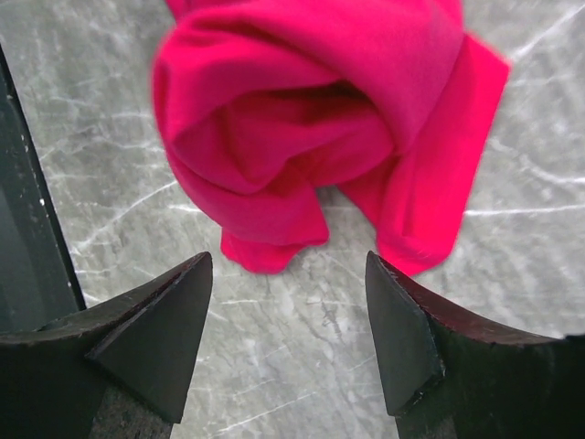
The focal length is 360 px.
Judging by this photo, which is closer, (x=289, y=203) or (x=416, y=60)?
(x=416, y=60)

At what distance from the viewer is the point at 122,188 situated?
12.34 inches

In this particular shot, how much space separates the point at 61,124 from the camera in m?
0.323

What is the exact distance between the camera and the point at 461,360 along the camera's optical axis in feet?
0.197

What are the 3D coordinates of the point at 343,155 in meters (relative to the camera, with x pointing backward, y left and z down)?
(-0.243, -0.029, -0.042)

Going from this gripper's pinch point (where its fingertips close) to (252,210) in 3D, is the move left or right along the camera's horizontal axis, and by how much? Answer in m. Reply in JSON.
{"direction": "left", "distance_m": 0.021}

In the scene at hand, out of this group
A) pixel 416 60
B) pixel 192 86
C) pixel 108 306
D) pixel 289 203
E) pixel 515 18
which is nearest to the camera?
pixel 108 306

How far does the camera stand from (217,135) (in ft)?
0.503

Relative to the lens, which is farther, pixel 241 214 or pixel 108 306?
pixel 241 214

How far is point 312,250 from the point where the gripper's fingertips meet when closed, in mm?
141

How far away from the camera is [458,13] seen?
0.845ft

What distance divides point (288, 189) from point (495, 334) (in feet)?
0.578

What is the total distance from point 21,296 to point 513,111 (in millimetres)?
444

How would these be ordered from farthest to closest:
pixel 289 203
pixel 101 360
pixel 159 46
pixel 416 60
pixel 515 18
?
pixel 159 46
pixel 515 18
pixel 289 203
pixel 416 60
pixel 101 360

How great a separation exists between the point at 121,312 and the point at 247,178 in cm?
10.4

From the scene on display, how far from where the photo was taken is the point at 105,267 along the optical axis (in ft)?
1.030

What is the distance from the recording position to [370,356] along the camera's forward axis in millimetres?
281

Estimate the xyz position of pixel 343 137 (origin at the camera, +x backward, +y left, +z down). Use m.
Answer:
(-0.209, -0.025, -0.047)

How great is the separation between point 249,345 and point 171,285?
8.12 inches

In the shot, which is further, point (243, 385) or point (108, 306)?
point (243, 385)

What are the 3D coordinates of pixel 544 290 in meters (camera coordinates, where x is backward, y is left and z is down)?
(-0.265, -0.183, 0.054)

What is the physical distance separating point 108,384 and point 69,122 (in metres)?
0.326

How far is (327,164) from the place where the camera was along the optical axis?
0.250 meters

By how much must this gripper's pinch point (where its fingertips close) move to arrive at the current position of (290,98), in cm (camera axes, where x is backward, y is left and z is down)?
(-2.3, -0.1, -7.6)

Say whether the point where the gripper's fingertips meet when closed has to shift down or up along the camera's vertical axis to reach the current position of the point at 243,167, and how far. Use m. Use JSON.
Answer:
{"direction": "up", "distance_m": 0.043}

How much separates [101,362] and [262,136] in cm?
12.0

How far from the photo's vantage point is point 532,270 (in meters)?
0.267
